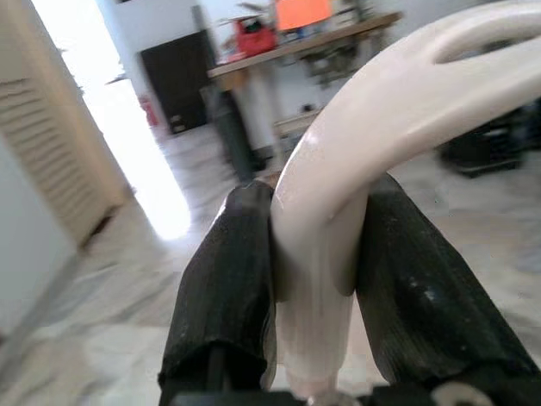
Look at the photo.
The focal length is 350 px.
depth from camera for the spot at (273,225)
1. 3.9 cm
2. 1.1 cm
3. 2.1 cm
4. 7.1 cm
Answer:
4.
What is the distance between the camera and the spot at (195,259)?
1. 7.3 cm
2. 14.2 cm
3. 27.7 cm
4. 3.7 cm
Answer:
1.
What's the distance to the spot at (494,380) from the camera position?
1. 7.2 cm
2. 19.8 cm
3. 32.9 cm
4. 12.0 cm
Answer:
1.
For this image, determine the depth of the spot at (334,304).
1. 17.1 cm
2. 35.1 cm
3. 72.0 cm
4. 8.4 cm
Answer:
4.
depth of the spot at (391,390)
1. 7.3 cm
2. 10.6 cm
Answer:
1.
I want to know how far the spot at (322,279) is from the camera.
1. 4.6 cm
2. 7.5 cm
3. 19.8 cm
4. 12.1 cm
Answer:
2.
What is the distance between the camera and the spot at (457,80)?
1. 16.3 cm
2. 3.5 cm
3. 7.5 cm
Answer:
3.
